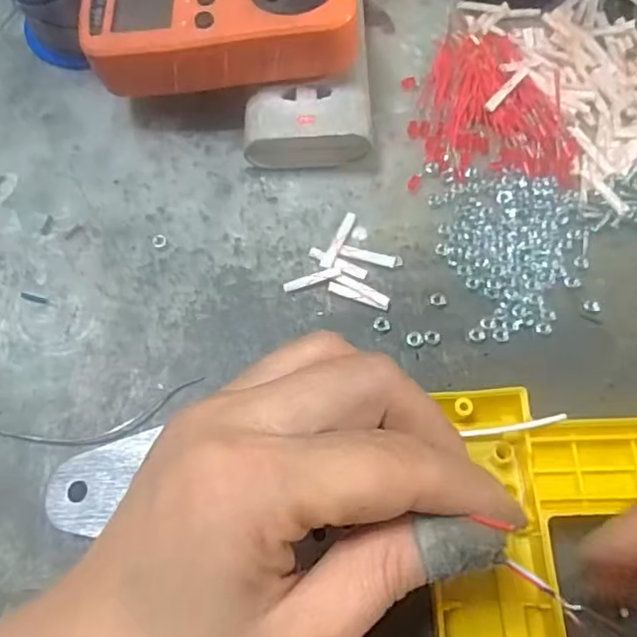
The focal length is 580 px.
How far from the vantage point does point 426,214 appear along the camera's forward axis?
28.9 cm

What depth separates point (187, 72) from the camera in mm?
266

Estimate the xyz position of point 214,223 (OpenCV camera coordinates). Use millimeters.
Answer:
(-52, -47, 286)

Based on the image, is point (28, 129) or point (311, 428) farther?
point (28, 129)

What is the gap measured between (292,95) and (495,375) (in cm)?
16.4

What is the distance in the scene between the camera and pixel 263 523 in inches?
4.69

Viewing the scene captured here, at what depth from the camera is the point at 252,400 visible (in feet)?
0.47

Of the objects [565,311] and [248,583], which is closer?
[248,583]

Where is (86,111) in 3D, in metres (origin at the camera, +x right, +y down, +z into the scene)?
(-0.127, -0.113, 0.309)

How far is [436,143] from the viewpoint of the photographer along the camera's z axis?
302 millimetres

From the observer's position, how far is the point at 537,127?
0.981 feet

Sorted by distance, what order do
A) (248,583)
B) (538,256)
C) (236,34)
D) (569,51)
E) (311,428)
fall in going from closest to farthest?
(248,583) → (311,428) → (236,34) → (538,256) → (569,51)

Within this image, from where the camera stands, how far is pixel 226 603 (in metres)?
0.12

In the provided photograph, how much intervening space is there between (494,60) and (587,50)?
57mm

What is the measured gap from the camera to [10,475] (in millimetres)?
240

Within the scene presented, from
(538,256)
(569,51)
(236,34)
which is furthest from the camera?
(569,51)

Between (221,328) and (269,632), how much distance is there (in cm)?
15.6

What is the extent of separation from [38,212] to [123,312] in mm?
72

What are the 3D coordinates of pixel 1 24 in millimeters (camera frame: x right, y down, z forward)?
(-185, -172, 326)

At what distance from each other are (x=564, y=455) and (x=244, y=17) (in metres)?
0.23

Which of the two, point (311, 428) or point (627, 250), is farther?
point (627, 250)

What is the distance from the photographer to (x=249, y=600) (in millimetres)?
123

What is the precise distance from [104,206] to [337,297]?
0.13 meters
